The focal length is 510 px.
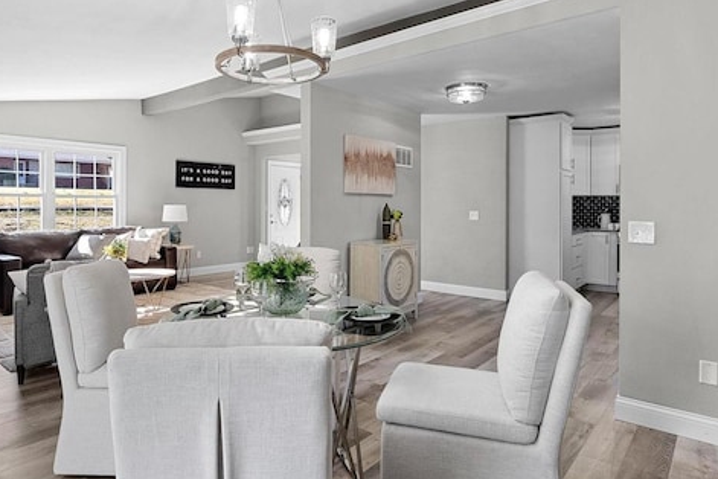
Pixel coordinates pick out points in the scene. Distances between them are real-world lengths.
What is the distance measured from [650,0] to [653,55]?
0.30 m

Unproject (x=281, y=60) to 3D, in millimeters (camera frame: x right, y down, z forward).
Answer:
(-749, -1713, 4689)

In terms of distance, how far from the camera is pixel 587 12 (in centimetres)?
300

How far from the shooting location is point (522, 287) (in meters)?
2.10

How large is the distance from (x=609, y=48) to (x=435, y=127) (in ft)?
11.2

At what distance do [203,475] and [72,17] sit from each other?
3137 mm

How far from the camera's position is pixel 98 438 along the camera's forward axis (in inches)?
85.7

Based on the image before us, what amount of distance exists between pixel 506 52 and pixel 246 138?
590 centimetres

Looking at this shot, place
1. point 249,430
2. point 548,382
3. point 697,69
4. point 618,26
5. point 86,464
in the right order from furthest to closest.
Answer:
point 618,26 > point 697,69 > point 86,464 > point 548,382 > point 249,430

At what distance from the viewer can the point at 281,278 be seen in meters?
2.25

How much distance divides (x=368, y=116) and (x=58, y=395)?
371cm

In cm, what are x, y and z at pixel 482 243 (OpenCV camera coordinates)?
(156, 4, 665)

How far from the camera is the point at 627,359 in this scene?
9.80ft

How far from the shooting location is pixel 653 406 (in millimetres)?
2929

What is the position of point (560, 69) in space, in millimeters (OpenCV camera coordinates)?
(1645, -1408, 4231)

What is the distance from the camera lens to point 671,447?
2.71m

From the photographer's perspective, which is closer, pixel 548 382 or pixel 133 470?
pixel 133 470

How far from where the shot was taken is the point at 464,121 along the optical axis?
22.1 ft

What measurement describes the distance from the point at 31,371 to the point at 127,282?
163cm

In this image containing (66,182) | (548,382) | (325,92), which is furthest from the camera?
(66,182)

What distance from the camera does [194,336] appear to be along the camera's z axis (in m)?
1.23

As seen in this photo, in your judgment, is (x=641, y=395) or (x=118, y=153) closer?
(x=641, y=395)
